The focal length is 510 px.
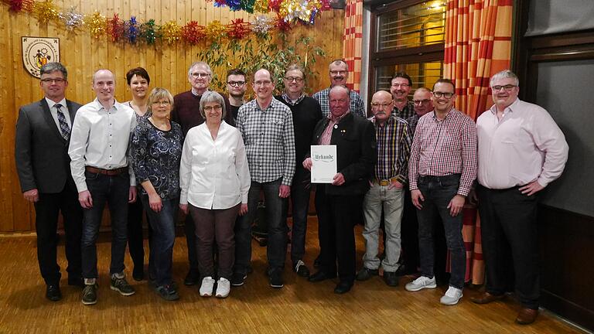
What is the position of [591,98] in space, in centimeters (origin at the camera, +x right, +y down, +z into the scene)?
(181, -42, 314)

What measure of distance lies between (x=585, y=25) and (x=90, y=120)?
3.16 metres

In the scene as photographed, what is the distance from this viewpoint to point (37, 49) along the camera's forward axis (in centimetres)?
500

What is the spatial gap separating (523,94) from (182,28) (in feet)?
11.5

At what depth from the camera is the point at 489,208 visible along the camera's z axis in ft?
11.4

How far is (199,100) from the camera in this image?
4.00 m

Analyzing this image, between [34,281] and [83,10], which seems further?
[83,10]

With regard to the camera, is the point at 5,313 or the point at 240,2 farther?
the point at 240,2

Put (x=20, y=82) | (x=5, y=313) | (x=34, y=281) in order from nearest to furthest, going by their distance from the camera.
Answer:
(x=5, y=313) < (x=34, y=281) < (x=20, y=82)

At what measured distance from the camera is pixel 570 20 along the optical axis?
321 cm

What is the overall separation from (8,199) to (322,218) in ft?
11.0

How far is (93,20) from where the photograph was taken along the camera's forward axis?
512 centimetres

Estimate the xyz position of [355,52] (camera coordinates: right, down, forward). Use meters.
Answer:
(0.68, -1.33, 5.91)

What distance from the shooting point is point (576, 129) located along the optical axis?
3.23 metres

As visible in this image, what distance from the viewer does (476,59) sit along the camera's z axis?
376cm

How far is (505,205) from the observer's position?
11.0 ft

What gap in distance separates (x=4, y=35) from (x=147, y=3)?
139 centimetres

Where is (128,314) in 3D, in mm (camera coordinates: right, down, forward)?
(-1100, 964, 3342)

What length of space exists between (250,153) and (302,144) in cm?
45

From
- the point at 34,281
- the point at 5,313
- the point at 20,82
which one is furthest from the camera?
the point at 20,82

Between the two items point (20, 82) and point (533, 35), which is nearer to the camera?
point (533, 35)

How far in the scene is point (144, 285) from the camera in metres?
3.86

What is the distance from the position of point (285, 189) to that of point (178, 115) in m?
1.04
